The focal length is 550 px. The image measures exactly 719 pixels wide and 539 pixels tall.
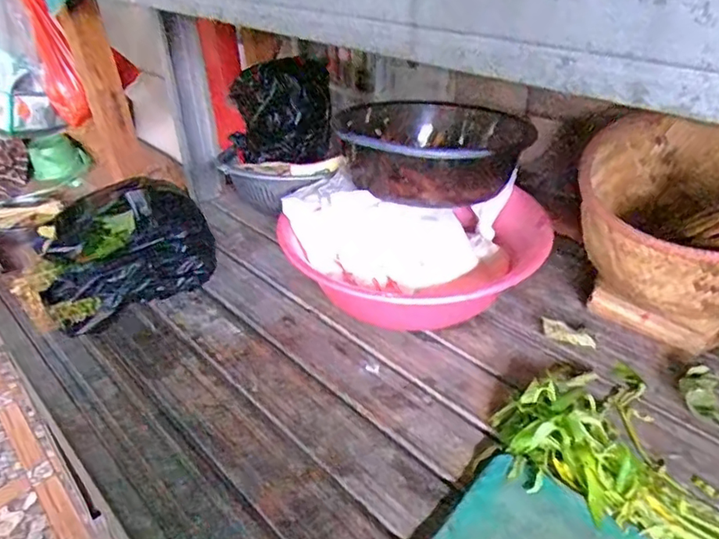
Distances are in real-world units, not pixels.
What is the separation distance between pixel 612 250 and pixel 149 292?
592mm

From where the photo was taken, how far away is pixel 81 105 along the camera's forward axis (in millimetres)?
1050

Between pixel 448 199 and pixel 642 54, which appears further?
pixel 448 199

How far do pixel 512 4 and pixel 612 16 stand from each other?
0.187 feet

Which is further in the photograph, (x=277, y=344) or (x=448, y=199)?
(x=448, y=199)

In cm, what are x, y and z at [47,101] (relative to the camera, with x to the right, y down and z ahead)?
(-59.7, -32.2, 102.4)

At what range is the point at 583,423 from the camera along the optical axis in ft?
1.846

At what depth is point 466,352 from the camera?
2.341 ft

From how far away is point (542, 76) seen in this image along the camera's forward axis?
305mm

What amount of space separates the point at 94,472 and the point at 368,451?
0.941 ft

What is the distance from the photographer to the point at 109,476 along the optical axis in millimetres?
556

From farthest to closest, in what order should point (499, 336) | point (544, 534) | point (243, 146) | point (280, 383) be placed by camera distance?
point (243, 146), point (499, 336), point (280, 383), point (544, 534)

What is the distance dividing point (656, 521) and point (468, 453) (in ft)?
0.563

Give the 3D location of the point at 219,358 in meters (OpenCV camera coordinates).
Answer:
(-0.183, 0.117, 0.713)

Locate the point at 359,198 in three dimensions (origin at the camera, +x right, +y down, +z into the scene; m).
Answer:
(-0.002, -0.099, 0.781)

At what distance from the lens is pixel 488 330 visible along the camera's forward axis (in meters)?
0.751

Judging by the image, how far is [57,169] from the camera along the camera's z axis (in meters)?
1.841

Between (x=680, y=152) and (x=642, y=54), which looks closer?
(x=642, y=54)

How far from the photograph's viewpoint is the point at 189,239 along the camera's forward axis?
78.2cm

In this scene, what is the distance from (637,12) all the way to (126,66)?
125.6 centimetres

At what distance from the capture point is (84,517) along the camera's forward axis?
149.3cm

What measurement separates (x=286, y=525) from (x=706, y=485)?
410 mm

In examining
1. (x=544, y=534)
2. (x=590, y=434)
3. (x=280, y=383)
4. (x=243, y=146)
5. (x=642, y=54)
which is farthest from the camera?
(x=243, y=146)
